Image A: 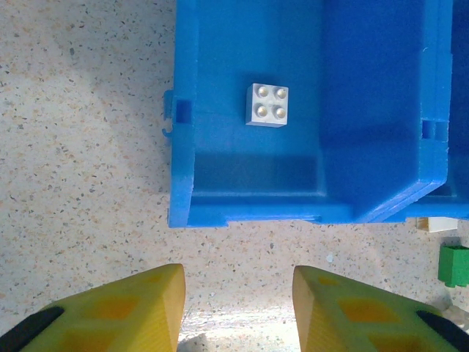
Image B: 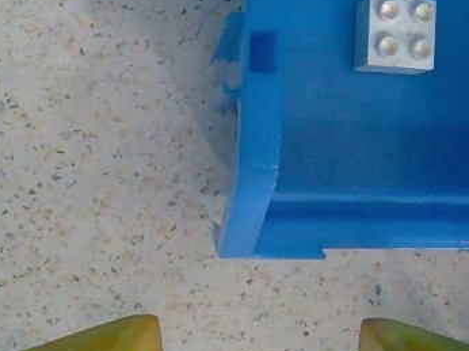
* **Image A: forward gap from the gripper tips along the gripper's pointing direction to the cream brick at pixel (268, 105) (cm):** 17.1
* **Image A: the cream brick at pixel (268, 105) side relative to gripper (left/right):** right
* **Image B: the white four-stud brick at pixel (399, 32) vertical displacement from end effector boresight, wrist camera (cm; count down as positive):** -1.3
